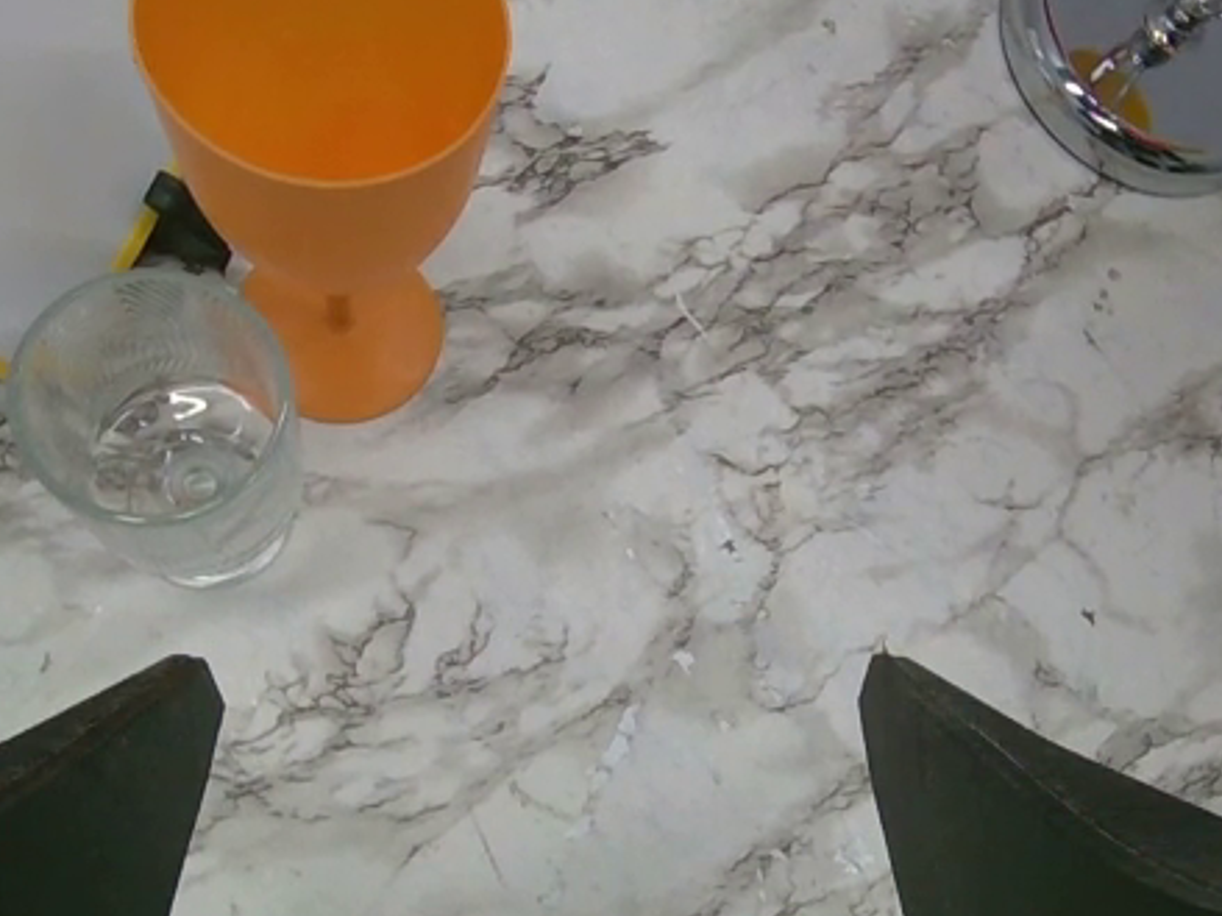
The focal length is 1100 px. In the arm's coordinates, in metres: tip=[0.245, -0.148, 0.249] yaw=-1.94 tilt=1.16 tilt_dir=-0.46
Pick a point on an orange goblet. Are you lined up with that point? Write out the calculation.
Orange goblet: at (324, 98)
Spot straight below the gripper: (425, 781)
Error right in the image ≈ -0.043 m
Error up in the image ≈ 0.182 m
Image right, in the arm's axes = (cos(yaw), sin(yaw)) = (cos(-1.94), sin(-1.94)) = (-0.361, -0.933)
Image up, in the arm's axes = (-sin(yaw), cos(yaw)) = (0.933, -0.361)
Move = error right × image right + error up × image up = -0.043 × (-0.361, -0.933) + 0.182 × (0.933, -0.361) = (0.185, -0.026) m
Goal = tip + move = (0.245, -0.148) + (0.185, -0.026) = (0.430, -0.174) m
Distance to move = √(0.185² + (-0.026)²) = 0.187 m
Lined up (within 0.02 m)? 0.187 ≥ 0.02, so no
